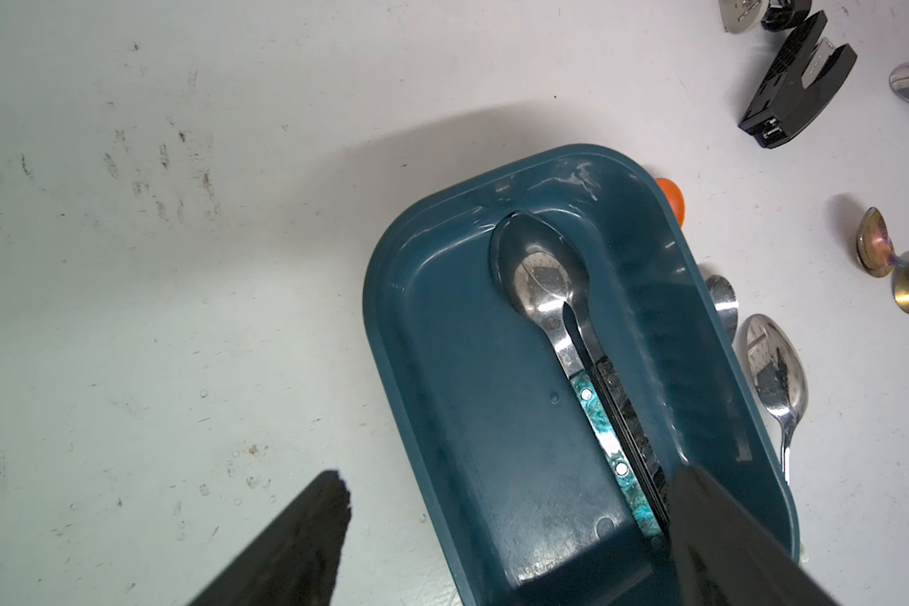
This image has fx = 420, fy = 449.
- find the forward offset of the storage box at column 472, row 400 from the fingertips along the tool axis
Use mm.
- Looks like 124 millimeters.
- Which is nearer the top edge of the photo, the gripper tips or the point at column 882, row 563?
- The gripper tips are nearer the top of the photo than the point at column 882, row 563.
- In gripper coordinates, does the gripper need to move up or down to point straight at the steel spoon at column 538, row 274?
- In the gripper frame, the vertical direction toward the steel spoon at column 538, row 274 is down.
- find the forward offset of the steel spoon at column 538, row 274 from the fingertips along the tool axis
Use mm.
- Looks like 157 millimeters.
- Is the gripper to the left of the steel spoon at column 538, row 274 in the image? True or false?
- true
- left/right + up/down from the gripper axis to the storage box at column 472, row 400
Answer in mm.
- It's 25 millimeters to the left and 101 millimeters down in the gripper's frame.
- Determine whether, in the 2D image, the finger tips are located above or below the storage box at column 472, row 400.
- In the 2D image, the finger tips are below the storage box at column 472, row 400.
